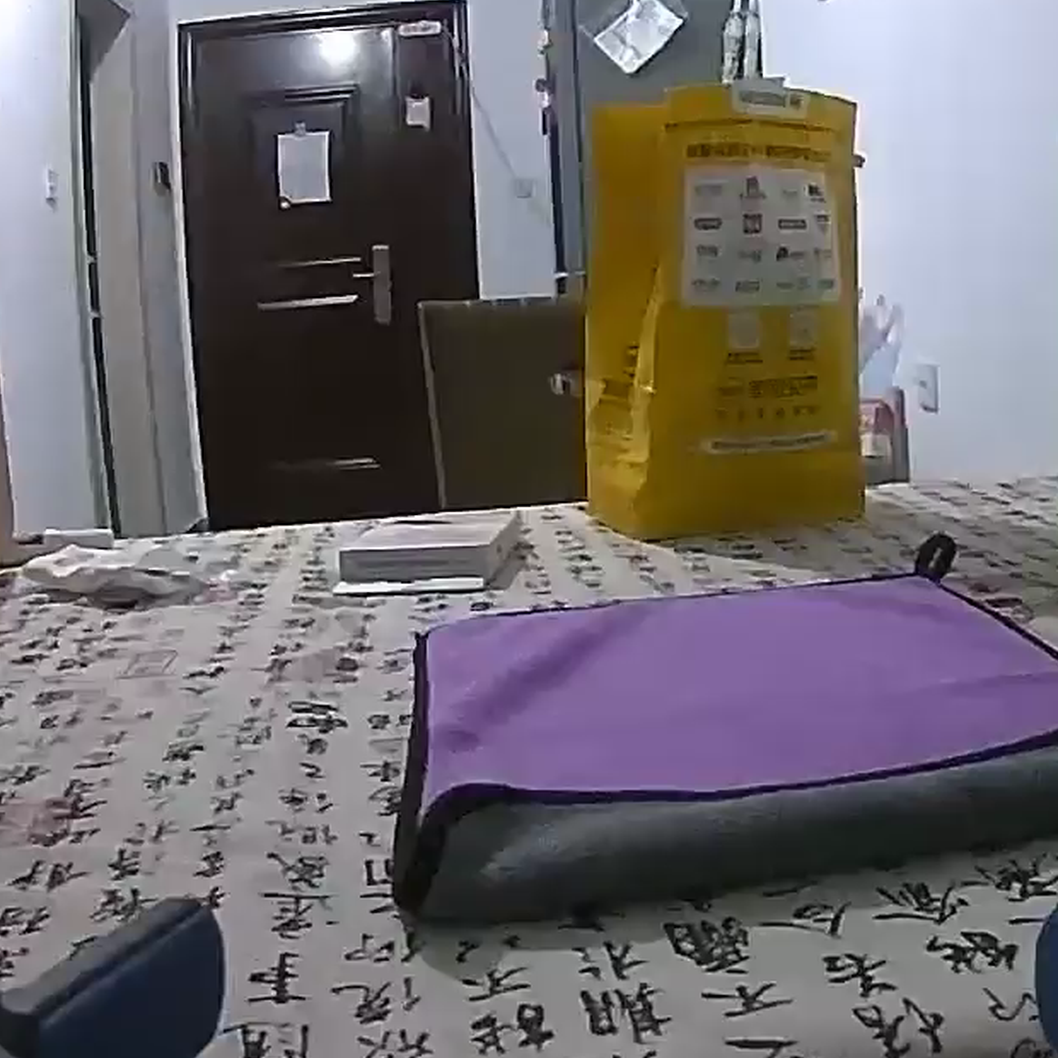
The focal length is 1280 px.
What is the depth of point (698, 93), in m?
0.811
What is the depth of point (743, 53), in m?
3.338
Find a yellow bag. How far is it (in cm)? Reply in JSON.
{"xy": [720, 302], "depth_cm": 83.8}
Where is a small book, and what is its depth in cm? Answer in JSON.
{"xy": [427, 548], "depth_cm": 78.0}
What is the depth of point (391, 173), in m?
4.851
